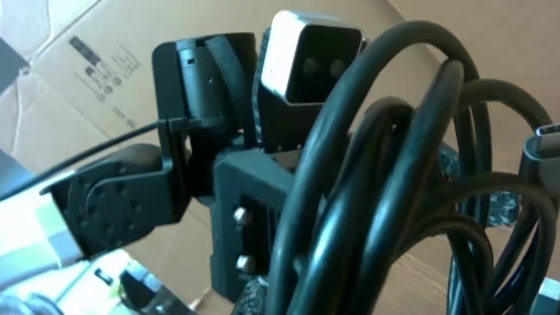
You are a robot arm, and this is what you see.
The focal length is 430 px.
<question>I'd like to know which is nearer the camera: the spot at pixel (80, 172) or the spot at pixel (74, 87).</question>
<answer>the spot at pixel (80, 172)</answer>
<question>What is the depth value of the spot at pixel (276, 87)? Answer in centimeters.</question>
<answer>approx. 22 cm</answer>
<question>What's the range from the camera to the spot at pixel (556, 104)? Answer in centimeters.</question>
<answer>approx. 62 cm</answer>
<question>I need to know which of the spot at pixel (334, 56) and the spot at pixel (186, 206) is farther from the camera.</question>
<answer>the spot at pixel (186, 206)</answer>
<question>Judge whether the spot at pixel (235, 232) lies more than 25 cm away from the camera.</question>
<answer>no</answer>
